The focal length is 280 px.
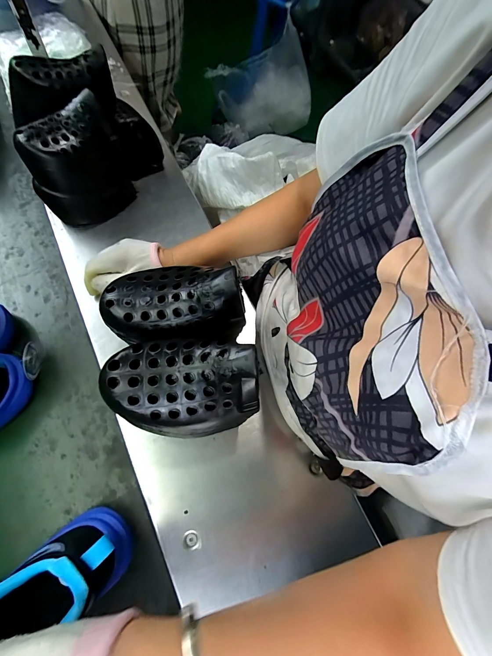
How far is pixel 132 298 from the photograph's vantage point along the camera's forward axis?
10.89 inches

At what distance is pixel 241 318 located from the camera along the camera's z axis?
0.978 feet

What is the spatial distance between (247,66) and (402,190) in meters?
1.586

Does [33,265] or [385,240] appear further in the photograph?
[33,265]

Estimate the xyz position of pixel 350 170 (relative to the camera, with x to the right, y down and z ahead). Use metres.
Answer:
(0.092, -0.139, 0.248)

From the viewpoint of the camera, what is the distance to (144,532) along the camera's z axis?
1.104ft

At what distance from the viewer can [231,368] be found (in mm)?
243

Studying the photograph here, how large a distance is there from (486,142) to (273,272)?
0.317m

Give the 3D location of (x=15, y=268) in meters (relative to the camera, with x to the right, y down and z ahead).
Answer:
(-0.359, -0.093, 0.438)

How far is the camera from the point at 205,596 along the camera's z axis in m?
0.304

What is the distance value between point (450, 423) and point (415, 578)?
0.503 feet

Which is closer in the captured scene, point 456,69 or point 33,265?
point 456,69

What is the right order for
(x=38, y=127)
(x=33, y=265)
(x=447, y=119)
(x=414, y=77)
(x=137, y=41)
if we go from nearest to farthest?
(x=447, y=119) → (x=414, y=77) → (x=38, y=127) → (x=33, y=265) → (x=137, y=41)

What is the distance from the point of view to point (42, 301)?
42.5 cm

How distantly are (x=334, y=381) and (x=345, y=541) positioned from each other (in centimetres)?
24.5

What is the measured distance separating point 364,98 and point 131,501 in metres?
0.500

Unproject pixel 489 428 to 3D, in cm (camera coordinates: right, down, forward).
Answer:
(12.4, 5.1, 14.4)

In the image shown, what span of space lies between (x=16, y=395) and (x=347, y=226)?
417mm

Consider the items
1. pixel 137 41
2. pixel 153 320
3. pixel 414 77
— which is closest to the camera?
pixel 414 77

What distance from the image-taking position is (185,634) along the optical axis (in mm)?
206

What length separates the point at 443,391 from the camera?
0.495 feet

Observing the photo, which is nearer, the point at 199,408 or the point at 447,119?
the point at 447,119

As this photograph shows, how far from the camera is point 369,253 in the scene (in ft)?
0.654
